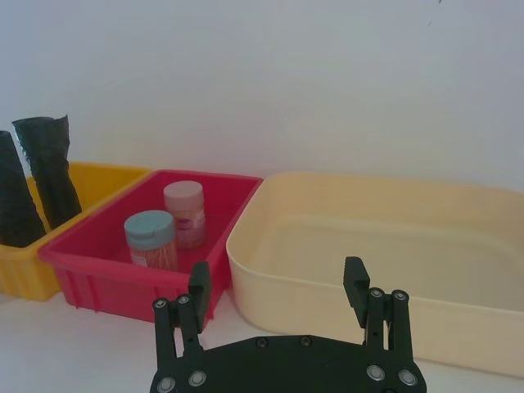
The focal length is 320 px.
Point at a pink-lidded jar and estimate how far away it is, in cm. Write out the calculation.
Location: (182, 196)
Edge pixels: (182, 181), (189, 248)
Size in the image = sqrt((189 - 182)^2 + (248 - 181)^2) = 67 px
Physical size ≈ 9.0 cm
Distance from the camera = focal length * physical size / size in the image = 320 * 9.0 / 67 = 43.0 cm
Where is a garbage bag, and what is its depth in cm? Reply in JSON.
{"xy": [42, 135], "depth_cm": 41.4}
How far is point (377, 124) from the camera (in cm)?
47.3
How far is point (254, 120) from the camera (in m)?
0.51
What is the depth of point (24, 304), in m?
0.34
